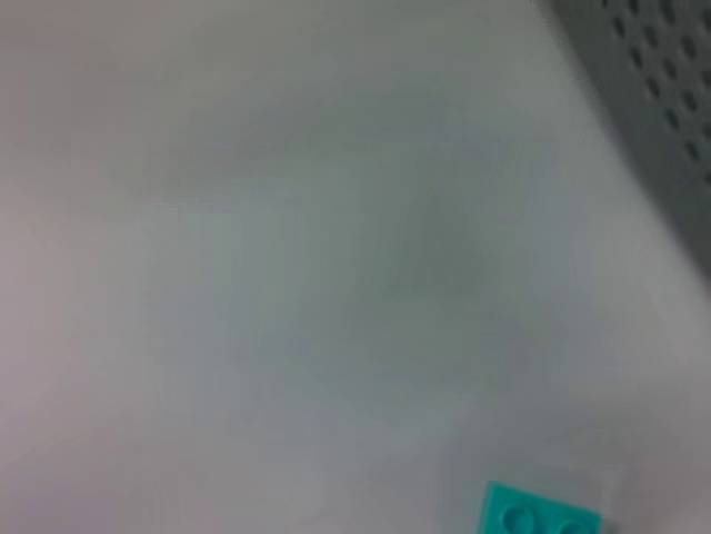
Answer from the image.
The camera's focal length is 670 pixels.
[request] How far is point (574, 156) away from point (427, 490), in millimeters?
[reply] 118
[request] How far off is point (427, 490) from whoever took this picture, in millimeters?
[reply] 201
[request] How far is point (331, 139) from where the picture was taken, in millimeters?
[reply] 228
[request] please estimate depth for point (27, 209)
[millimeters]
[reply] 222
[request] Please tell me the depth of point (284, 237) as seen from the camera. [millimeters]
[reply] 220
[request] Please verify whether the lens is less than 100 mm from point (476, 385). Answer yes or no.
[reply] No.
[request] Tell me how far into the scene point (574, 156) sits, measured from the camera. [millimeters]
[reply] 226
